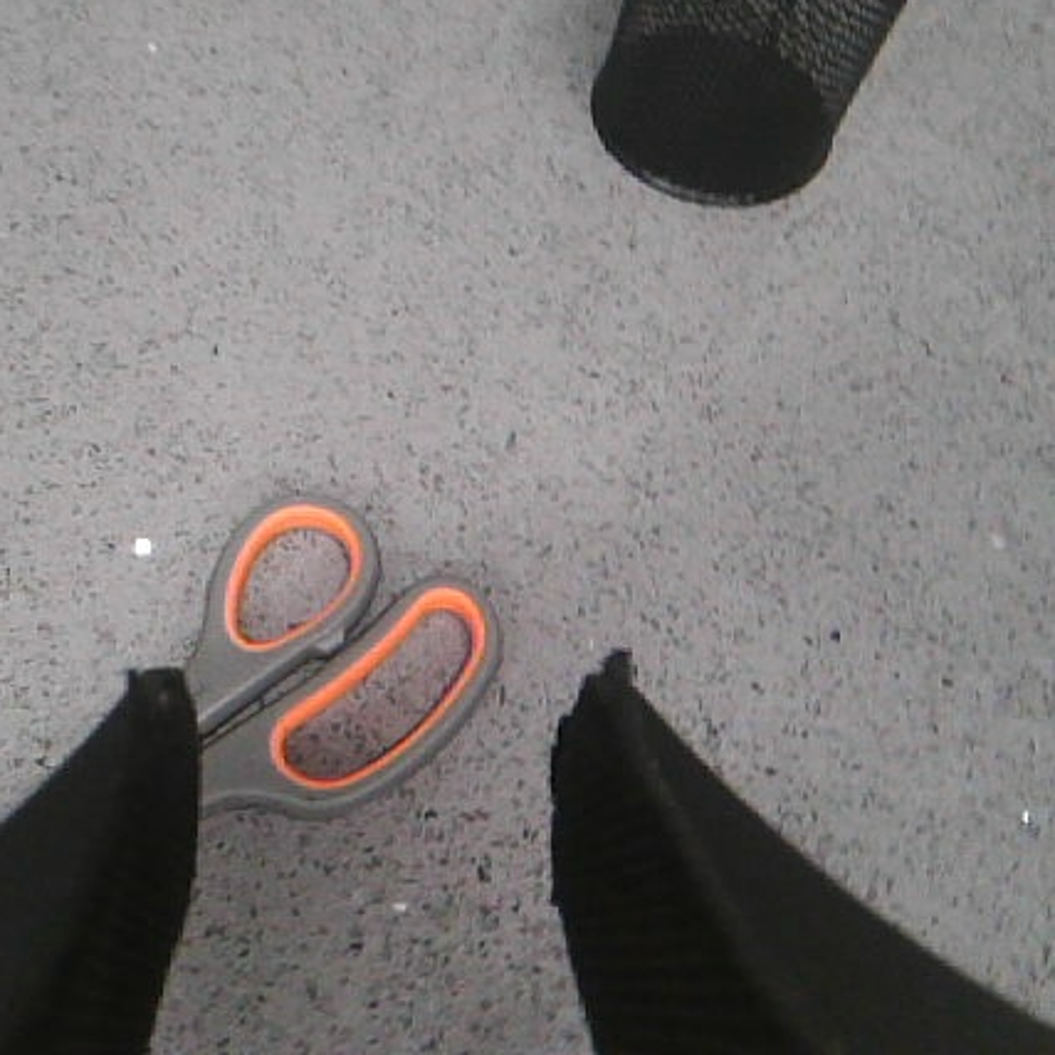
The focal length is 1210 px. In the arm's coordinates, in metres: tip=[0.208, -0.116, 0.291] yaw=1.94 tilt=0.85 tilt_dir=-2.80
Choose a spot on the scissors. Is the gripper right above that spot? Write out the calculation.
Scissors: at (263, 690)
Going straight down, the gripper lands at: (329, 941)
Offset right in the picture ≈ -0.019 m
Offset up in the picture ≈ 0.054 m
Picture right, in the arm's axes = (cos(yaw), sin(yaw)) = (cos(1.94), sin(1.94)) = (-0.361, 0.933)
Picture up, in the arm's axes = (-sin(yaw), cos(yaw)) = (-0.933, -0.361)
Move = offset right · picture right + offset up · picture up = -0.019 · (-0.361, 0.933) + 0.054 · (-0.933, -0.361) = (-0.044, -0.037) m
Target = tip + move = (0.208, -0.116) + (-0.044, -0.037) = (0.164, -0.153) m
Length of the move = √((-0.044)² + (-0.037)²) = 0.057 m
Lined up (within 0.02 m)? 0.057 ≥ 0.02, so no
